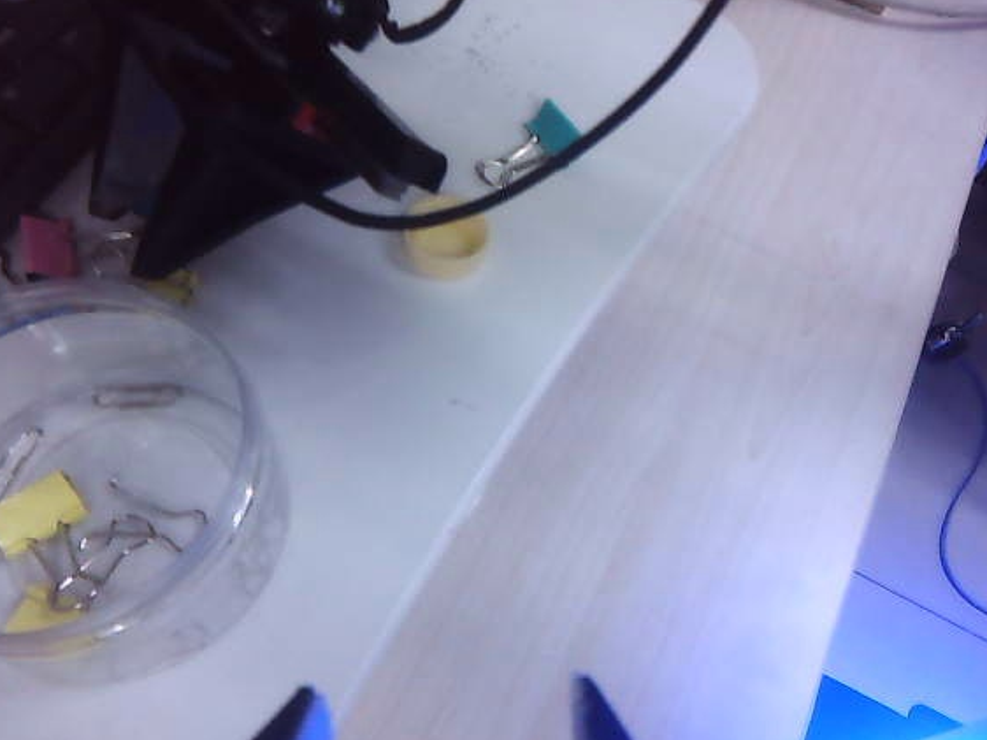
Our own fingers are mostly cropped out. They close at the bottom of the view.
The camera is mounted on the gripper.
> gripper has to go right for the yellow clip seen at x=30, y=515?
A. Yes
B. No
B.
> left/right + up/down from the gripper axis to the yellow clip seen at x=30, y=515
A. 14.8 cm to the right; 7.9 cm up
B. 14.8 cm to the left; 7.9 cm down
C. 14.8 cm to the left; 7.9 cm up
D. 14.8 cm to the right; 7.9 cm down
B.
